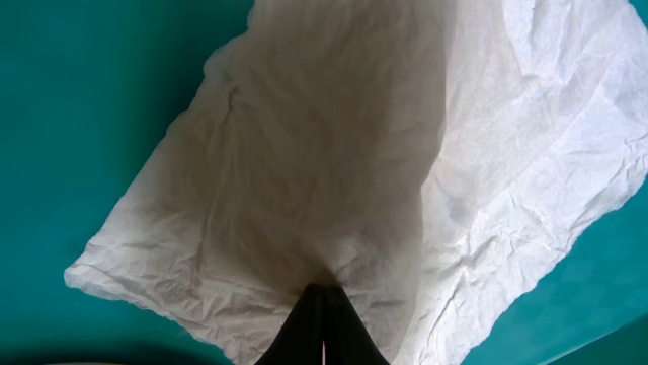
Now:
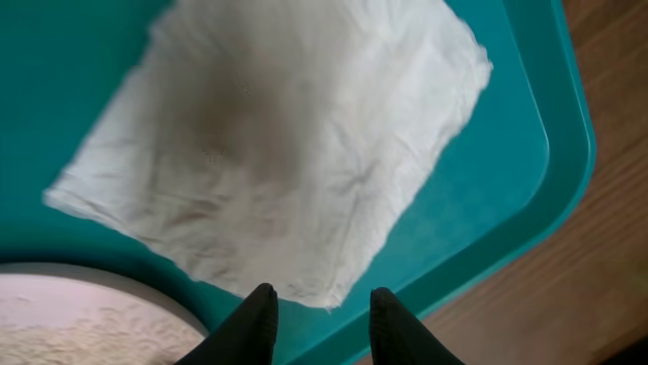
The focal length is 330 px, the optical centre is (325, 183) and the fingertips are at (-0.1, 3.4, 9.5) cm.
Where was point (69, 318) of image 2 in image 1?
out of view
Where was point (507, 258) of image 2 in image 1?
out of view
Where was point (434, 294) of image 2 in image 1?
out of view
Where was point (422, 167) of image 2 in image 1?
[554, 247]
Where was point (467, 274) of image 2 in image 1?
out of view
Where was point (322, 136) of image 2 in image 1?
[431, 209]
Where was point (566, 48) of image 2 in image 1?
out of view
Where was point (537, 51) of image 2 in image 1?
out of view
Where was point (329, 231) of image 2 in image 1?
[418, 319]
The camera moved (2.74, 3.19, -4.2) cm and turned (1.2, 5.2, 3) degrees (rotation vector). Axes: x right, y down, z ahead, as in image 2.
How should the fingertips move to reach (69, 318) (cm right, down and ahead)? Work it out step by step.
Same point in image 1: out of view, so can't triangulate
Depth ≈ 16.4 cm
Right of the camera ≈ -12.9 cm
Down from the camera ≈ 6.8 cm
Offset = (right, down, depth) - fingertips = (-12.9, 6.8, 16.4) - (-0.1, 3.4, 9.5) = (-12.8, 3.4, 6.9) cm
Between the fingers? no
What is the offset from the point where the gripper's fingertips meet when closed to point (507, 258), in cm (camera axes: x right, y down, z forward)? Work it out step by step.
Same point in image 1: out of view, so can't triangulate
Depth ≈ 19.4 cm
Right of the camera = (x - centre x) × depth / focal length = (507 - 325) × 19.4 / 330 = 10.7 cm
Down from the camera = (y - centre y) × depth / focal length = (258 - 183) × 19.4 / 330 = 4.4 cm
Offset = (right, down, depth) - fingertips = (10.7, 4.4, 19.4) - (-0.1, 3.4, 9.5) = (10.8, 1.0, 9.9) cm
Between the fingers? no
